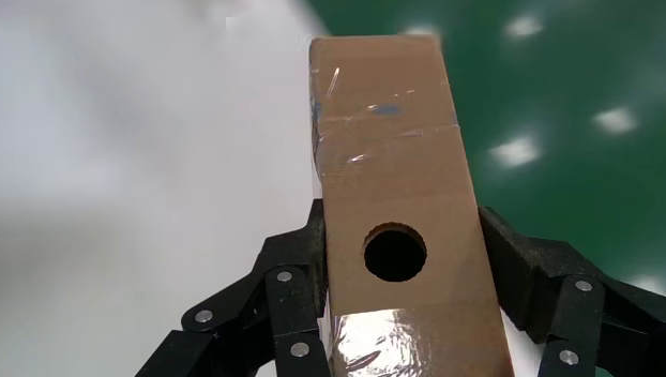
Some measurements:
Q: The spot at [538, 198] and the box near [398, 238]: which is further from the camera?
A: the spot at [538, 198]
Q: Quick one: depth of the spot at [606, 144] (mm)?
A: 719 mm
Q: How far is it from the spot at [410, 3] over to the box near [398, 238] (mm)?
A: 877 mm
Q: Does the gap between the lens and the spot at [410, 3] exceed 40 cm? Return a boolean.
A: true
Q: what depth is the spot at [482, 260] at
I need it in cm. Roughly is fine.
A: 14 cm
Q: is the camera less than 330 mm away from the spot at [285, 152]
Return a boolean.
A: false
